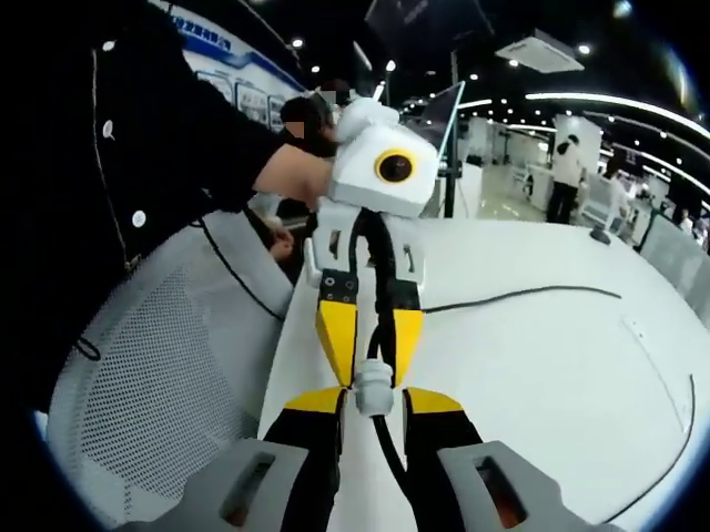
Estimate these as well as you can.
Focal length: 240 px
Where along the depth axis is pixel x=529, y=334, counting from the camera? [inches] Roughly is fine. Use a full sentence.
Pixel x=529, y=334 is at a depth of 10 in.
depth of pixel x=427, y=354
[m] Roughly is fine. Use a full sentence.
The estimated depth of pixel x=427, y=354 from the camera is 0.25 m.
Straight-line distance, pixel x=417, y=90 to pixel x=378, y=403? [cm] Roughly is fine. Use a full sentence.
From pixel x=417, y=90 to pixel x=378, y=403 it is 566 cm.
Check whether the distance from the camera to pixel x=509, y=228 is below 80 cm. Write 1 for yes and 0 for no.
1
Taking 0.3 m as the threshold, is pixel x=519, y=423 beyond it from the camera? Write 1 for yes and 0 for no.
0
